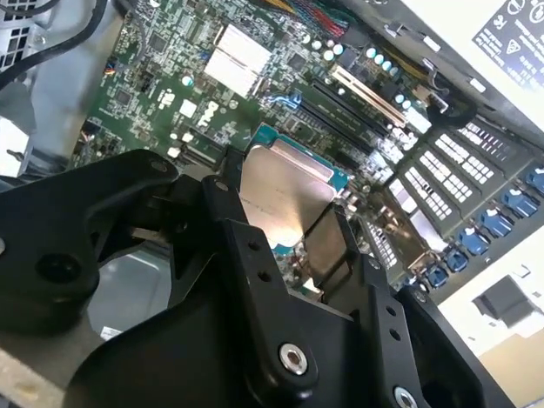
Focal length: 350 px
Q1. Tell me the distance between the camera and the cpu near (x=284, y=192). Reply in plain English.
A1. Depth: 5.8 in.

Q2. How far into the scene is point (x=458, y=366), counting from the camera? Reply in plain English.
A2. Around 3.5 in.

Q3. Which is closer to where the photo was taken from, point (x=98, y=232) or point (x=514, y=135)? Reply in plain English.
A3. Point (x=98, y=232) is closer to the camera.

Q4. Could you estimate how far point (x=454, y=299) is from the camera? Reply in plain English.
A4. Roughly 9.8 in from the viewpoint.

Q5. Does point (x=188, y=359) sit beyond the 5 in mark from the camera?
A5. no

Q6. What's the camera's distance to point (x=478, y=177)? Reply in plain English.
A6. Approximately 10.6 in.

Q7. depth from camera for point (x=19, y=119)
Reply in plain English.
A7. Maybe 9.5 in.

